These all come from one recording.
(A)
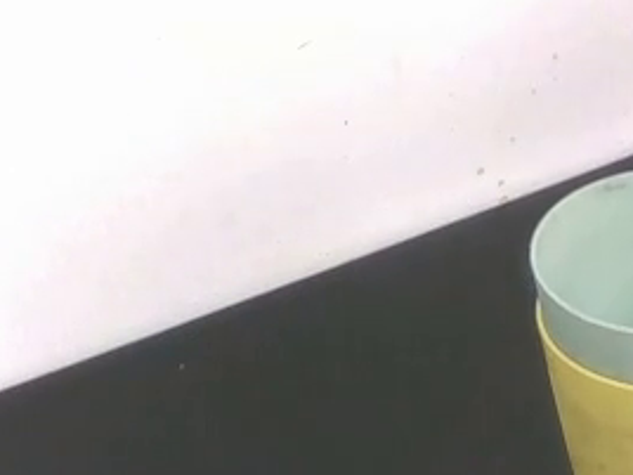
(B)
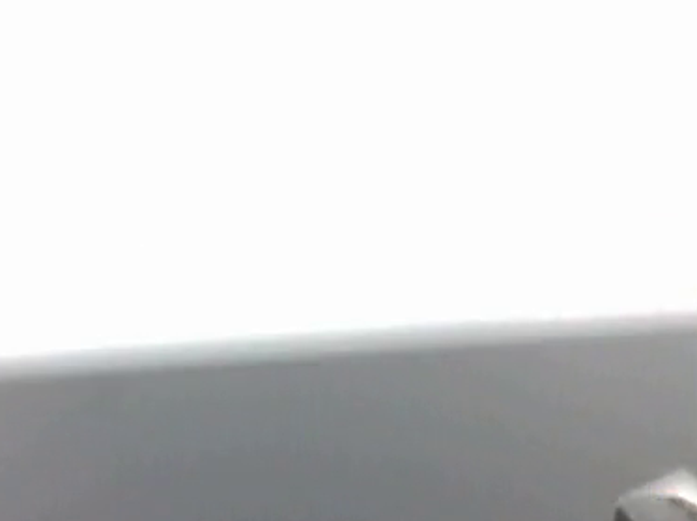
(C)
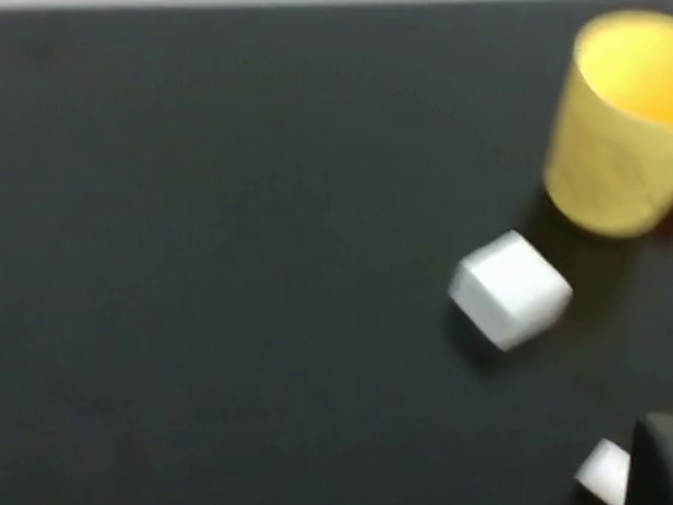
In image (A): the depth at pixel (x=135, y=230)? 585mm
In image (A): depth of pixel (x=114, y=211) 577mm
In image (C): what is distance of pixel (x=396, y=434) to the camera 372mm
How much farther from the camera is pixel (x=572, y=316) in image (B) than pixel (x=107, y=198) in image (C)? 232mm
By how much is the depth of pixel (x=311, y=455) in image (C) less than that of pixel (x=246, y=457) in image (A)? 174mm
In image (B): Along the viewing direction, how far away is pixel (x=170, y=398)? 578mm
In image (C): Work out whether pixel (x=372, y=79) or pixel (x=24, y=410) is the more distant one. pixel (x=372, y=79)
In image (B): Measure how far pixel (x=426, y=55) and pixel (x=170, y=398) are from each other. 225mm
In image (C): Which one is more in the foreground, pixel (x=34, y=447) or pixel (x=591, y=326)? pixel (x=34, y=447)
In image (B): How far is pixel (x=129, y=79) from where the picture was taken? 577mm
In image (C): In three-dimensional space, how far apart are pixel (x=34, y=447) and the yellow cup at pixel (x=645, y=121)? 280mm
